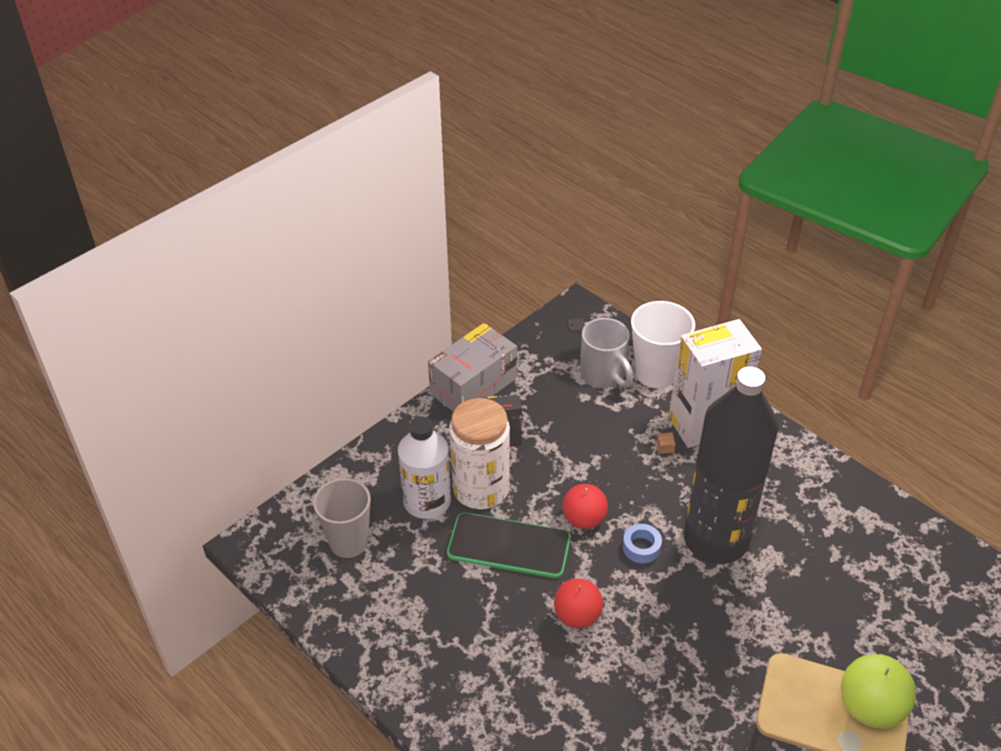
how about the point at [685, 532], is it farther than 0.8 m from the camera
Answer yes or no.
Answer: yes
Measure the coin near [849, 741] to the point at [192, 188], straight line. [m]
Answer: about 2.68 m
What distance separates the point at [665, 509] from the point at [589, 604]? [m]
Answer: about 0.22 m
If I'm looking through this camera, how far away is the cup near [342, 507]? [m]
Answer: about 1.55 m
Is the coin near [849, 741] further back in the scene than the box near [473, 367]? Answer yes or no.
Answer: no
